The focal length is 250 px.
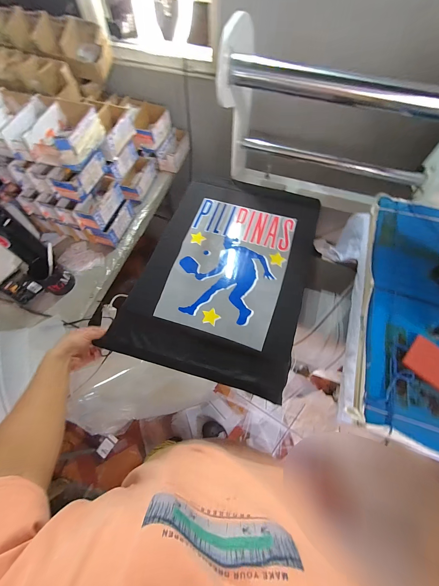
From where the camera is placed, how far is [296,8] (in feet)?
2.11

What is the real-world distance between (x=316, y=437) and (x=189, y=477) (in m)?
1.20

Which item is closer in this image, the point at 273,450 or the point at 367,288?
the point at 367,288

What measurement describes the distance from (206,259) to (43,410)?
1.498ft

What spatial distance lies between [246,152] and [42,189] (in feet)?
2.26

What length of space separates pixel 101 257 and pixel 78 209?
0.17m

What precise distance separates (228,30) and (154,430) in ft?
4.90

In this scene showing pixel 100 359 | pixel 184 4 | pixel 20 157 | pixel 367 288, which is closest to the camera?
pixel 367 288

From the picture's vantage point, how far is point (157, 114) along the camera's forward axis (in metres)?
0.96

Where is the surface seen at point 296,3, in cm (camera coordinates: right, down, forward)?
(19.8, -74.3, 63.6)

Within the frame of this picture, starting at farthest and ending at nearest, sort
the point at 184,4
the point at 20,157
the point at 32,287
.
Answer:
1. the point at 184,4
2. the point at 32,287
3. the point at 20,157

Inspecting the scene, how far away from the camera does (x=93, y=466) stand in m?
1.21

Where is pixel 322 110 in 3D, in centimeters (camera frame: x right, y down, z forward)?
(30.9, -55.0, 74.5)

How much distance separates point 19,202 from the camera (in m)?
0.76

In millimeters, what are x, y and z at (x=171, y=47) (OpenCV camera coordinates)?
(-203, -1026, 1036)

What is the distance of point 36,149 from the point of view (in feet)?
2.05

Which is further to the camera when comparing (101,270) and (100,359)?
(100,359)

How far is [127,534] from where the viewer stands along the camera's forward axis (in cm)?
20.3

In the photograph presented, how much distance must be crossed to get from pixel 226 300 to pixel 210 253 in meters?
0.15

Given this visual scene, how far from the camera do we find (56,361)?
47.8 centimetres

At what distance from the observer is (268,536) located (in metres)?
0.23

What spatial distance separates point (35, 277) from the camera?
0.73 metres

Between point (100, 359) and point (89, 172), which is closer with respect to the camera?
point (89, 172)
